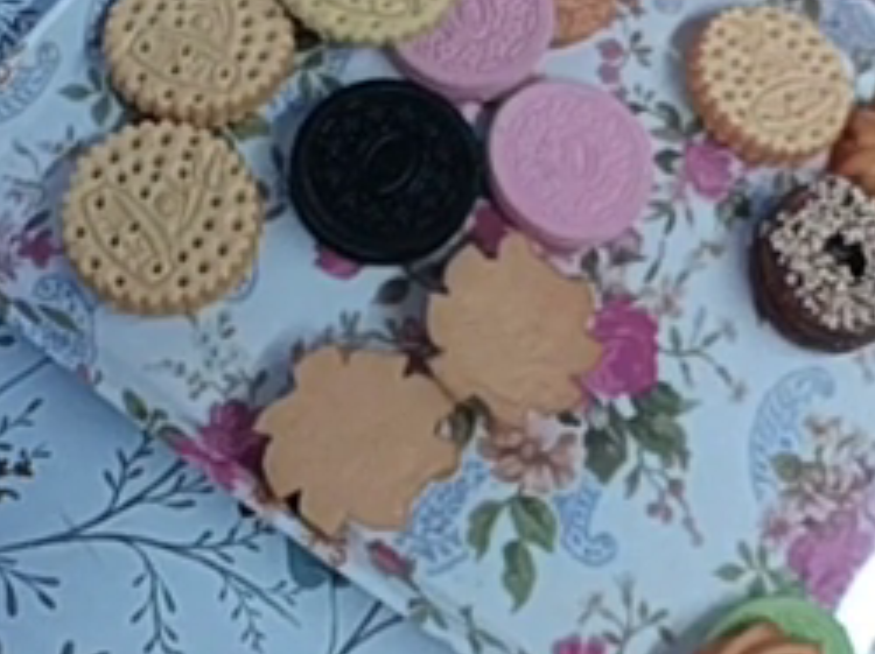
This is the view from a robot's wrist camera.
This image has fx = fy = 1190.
1. is the tan leaf-shaped cookie at pixel [505, 323] thinner than 6 cm across
Yes.
2. Tell me how far into the scene the flowered tray sits, measured from the camera. No need to be exact.
Close to 29 cm.
